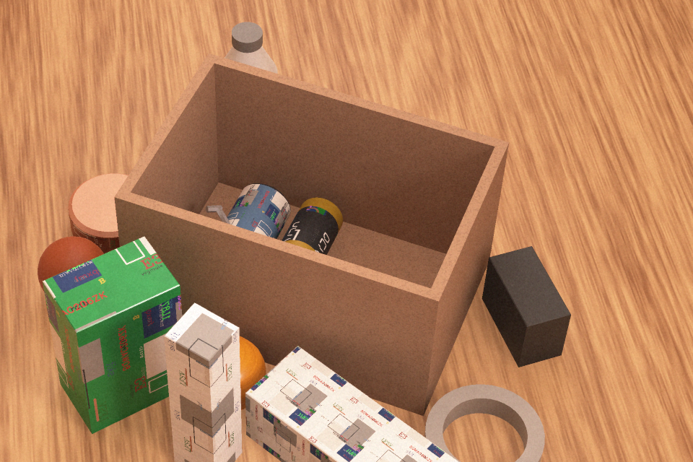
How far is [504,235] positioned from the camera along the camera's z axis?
1579 millimetres

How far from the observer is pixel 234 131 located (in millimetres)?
1541

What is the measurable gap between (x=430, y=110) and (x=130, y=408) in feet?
1.62

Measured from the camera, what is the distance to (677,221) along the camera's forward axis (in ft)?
5.25

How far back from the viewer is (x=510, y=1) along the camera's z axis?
5.953 feet

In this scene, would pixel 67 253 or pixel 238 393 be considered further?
pixel 67 253

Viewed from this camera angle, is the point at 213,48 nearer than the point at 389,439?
No

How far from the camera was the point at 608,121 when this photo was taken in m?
1.69

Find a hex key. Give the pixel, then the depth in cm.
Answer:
(219, 212), 150.8 cm

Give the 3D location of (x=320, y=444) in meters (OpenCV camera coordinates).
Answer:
(-0.022, 0.181, 1.329)

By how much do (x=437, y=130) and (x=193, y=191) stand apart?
261 mm

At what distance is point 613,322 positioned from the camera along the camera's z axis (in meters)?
1.51

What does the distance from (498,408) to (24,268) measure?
48.1 centimetres

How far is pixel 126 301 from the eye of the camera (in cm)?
131.4

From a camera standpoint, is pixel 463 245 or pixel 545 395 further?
pixel 545 395

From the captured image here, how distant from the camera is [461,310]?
1464 mm

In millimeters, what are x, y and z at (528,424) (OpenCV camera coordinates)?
(163, 173, 1402)

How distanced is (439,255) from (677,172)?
0.28 metres
